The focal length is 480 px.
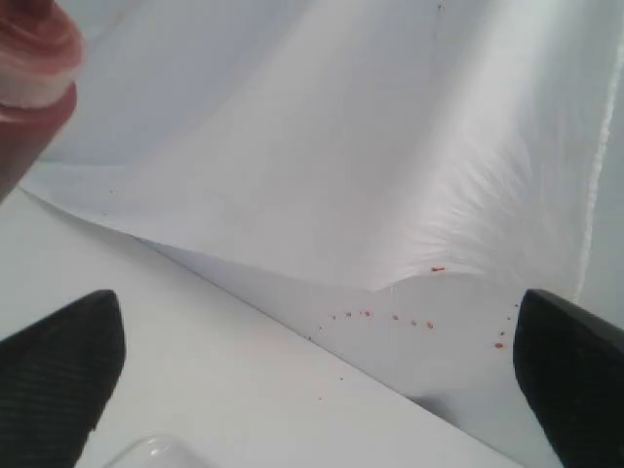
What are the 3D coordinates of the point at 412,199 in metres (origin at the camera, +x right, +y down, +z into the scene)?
(0.106, -0.015, 0.499)

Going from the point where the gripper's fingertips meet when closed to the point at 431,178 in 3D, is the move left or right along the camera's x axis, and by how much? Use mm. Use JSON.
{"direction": "right", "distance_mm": 120}

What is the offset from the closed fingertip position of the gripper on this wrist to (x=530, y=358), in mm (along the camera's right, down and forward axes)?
(50, 0, -6)

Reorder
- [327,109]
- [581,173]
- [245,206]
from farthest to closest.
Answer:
[245,206] → [327,109] → [581,173]

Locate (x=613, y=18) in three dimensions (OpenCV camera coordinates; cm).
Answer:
(25.1, -16.2, 40.2)

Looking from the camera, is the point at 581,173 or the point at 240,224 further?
the point at 240,224

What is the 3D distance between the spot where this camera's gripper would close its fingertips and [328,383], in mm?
563

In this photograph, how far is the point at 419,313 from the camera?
1.992 ft

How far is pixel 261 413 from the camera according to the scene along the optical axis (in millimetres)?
573

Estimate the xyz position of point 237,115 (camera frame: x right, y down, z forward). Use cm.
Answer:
(-9.1, -12.1, 59.5)

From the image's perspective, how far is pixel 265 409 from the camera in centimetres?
58.1

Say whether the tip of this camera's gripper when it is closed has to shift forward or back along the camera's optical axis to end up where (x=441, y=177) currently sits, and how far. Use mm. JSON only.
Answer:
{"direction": "forward", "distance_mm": 365}

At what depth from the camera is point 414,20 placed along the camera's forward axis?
45.2 cm

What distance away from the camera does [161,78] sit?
650mm

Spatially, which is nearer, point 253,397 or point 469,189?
point 469,189

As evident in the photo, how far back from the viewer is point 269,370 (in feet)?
2.106

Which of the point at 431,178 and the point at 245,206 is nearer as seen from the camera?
the point at 431,178

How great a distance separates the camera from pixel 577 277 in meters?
0.479

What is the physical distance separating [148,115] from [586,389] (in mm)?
678

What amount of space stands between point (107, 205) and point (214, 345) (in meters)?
0.316

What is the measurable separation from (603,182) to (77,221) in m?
0.812

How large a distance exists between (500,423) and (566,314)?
57.9 cm

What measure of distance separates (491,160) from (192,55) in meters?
0.382

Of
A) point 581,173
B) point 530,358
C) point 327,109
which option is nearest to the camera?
point 530,358

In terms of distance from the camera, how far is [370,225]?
52.8 centimetres

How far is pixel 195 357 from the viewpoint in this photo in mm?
633

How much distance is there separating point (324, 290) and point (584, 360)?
0.587 metres
